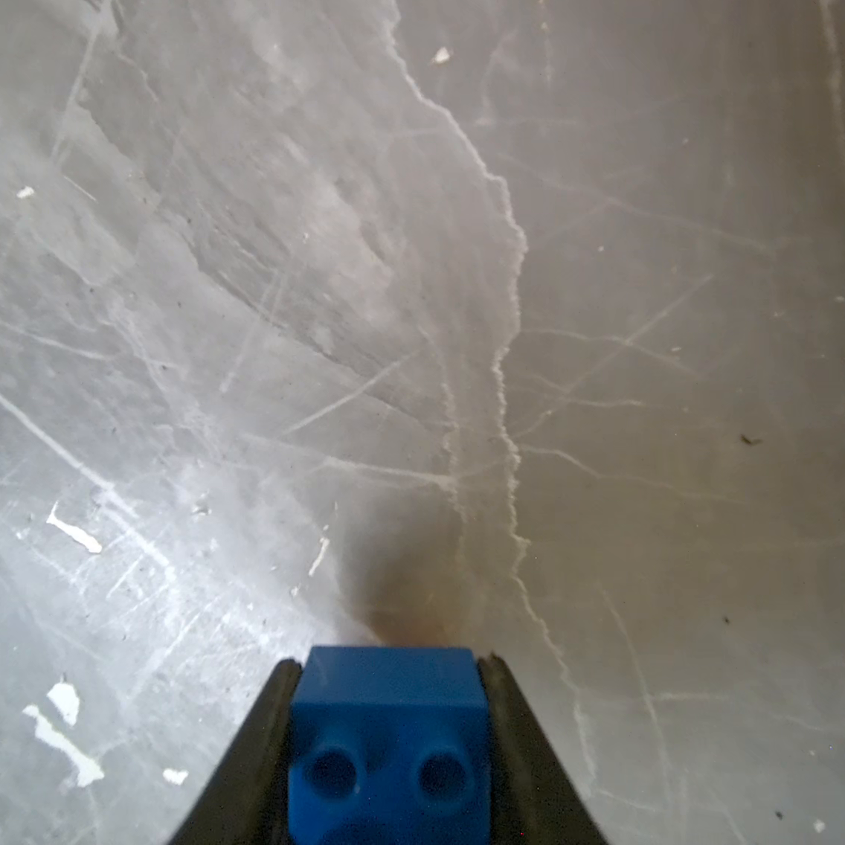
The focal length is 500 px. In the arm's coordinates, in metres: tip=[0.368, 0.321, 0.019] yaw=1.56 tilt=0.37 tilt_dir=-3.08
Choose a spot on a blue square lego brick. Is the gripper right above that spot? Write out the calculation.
Blue square lego brick: at (391, 781)
Spot straight below the gripper: (381, 686)
Gap right in the picture ≈ 0.002 m
Gap up in the picture ≈ 0.001 m
Picture right, in the arm's axes = (cos(yaw), sin(yaw)) = (cos(1.56), sin(1.56)) = (0.011, 1.000)
Picture up, in the arm's axes = (-sin(yaw), cos(yaw)) = (-1.000, 0.011)
Move = gap right · picture right + gap up · picture up = 0.002 · (0.011, 1.000) + 0.001 · (-1.000, 0.011) = (-0.001, 0.002) m
Goal = tip + move = (0.368, 0.321) + (-0.001, 0.002) = (0.367, 0.323) m
Distance to move = √((-0.001)² + 0.002²) = 0.002 m
Lined up (within 0.02 m)? 0.002 < 0.02, so yes
